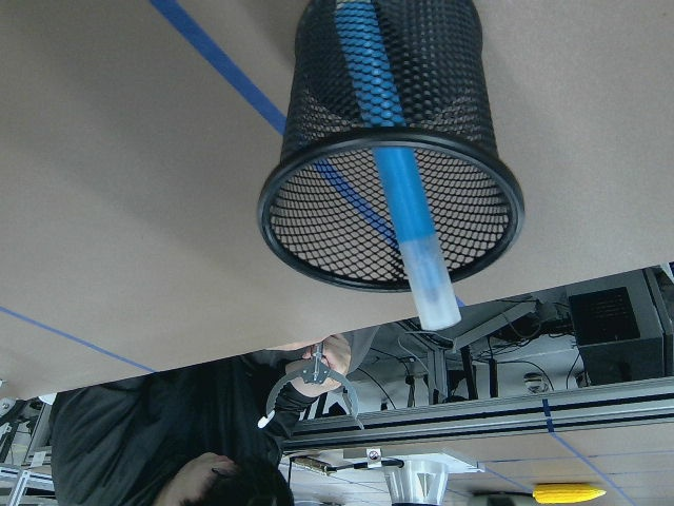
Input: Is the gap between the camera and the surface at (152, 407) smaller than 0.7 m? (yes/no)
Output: No
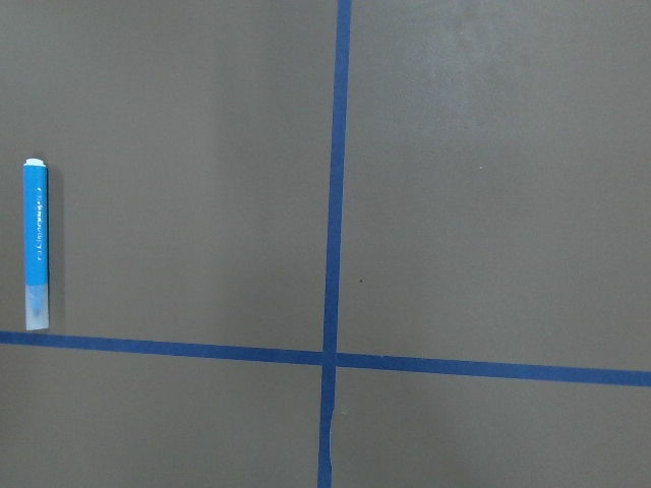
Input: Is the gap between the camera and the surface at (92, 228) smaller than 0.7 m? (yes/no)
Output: Yes
